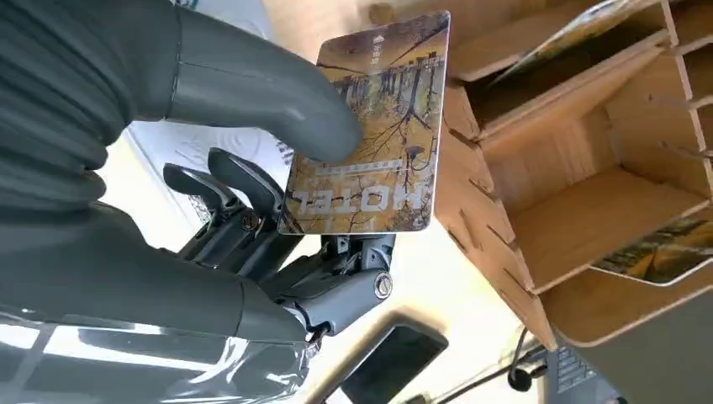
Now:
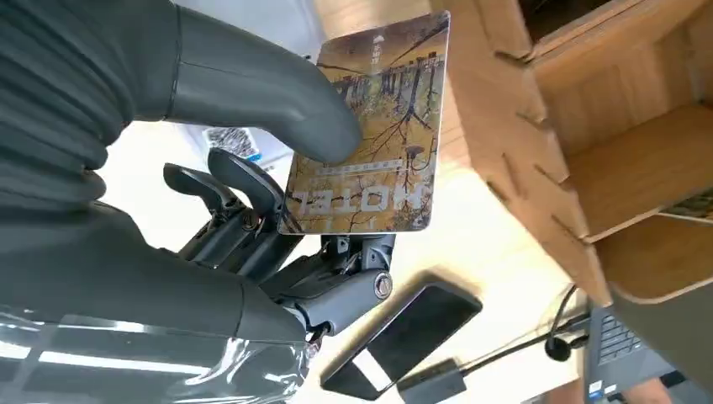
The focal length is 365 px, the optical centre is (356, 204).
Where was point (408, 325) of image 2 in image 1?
[378, 365]
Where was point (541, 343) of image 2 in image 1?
[504, 375]
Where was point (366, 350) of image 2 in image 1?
[339, 390]
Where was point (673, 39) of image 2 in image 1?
[595, 114]
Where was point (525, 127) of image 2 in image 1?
[477, 192]
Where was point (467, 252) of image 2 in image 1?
[432, 292]
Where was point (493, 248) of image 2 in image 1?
[456, 288]
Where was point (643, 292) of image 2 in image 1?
[581, 337]
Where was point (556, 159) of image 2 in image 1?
[503, 223]
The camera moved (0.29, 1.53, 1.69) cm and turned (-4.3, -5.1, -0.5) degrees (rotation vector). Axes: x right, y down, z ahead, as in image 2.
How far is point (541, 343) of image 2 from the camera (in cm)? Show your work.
In image 1: (504, 375)
Lens distortion: small
Corrected for the turn = (504, 375) rotated by (4.3, 5.1, 0.5) degrees = (536, 350)
Parallax in y = 350 − 343 = 7 px, too small to triangulate
Estimated depth ≈ 40.4 cm
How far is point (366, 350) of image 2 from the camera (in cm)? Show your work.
In image 1: (339, 390)
Lens distortion: small
Corrected for the turn = (339, 390) rotated by (4.3, 5.1, 0.5) degrees = (370, 357)
Parallax in y = 357 − 350 = 7 px, too small to triangulate
Estimated depth ≈ 33.3 cm
